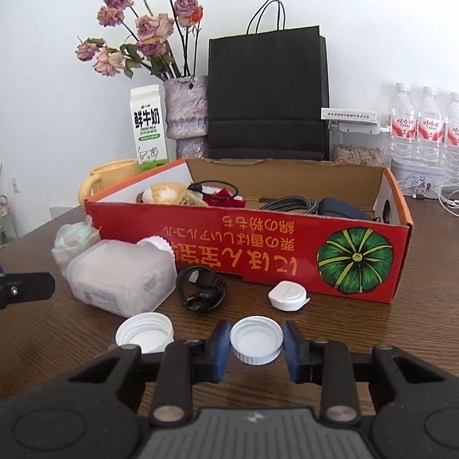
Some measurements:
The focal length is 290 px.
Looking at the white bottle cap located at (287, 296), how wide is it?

I'd say 2.8 cm.

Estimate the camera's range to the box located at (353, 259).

Looks like 21.5 cm.

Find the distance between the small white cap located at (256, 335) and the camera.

Estimated at 13.3 cm.

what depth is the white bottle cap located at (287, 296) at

The white bottle cap located at (287, 296) sits about 22.3 cm away.

